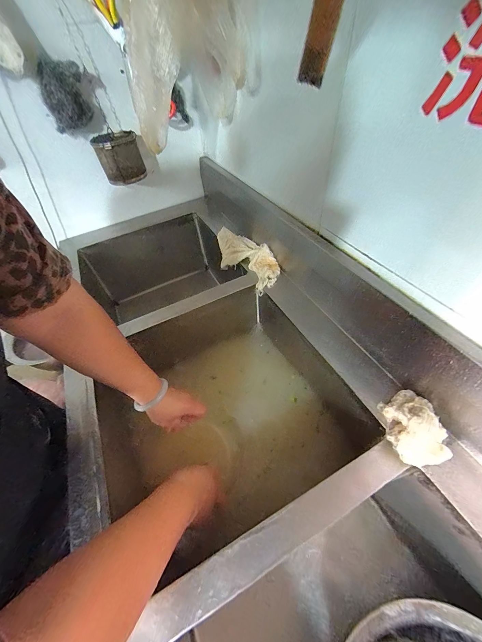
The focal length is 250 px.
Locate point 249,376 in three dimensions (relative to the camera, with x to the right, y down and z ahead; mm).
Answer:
(20, 140, 626)

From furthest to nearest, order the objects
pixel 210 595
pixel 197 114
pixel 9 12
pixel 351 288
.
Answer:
pixel 197 114 > pixel 9 12 > pixel 351 288 > pixel 210 595

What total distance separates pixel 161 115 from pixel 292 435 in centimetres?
68.4

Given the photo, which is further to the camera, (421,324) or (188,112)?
(188,112)

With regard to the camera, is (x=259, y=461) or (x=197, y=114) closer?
(x=259, y=461)

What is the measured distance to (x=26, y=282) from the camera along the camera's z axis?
0.906ft

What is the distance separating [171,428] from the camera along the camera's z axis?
0.511 metres

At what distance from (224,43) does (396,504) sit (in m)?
0.866

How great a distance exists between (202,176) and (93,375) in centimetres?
75.0

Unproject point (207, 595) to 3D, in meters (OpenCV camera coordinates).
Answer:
(-0.038, 0.306, 0.277)

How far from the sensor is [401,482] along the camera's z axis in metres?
0.390

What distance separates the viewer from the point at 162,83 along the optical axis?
1.486 ft

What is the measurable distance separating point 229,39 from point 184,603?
2.702 ft

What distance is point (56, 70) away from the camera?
1.849 feet

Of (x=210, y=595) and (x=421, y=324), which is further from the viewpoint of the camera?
(x=421, y=324)

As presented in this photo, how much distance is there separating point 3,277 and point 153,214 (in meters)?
0.714

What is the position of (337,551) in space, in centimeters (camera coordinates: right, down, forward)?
(17.9, 42.7, 46.1)

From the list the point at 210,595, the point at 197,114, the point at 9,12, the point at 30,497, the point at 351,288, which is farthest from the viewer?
the point at 197,114

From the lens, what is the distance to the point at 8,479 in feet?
1.022

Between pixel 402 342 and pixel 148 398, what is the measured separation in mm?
433

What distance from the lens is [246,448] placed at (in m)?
0.522

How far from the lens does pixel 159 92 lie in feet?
1.506

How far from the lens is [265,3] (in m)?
0.388
